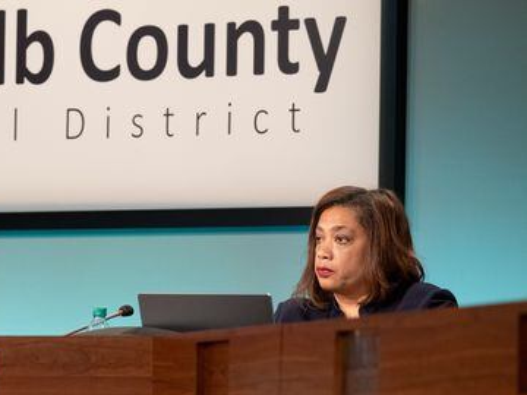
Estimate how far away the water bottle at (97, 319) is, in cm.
904.7
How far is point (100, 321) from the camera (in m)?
7.74
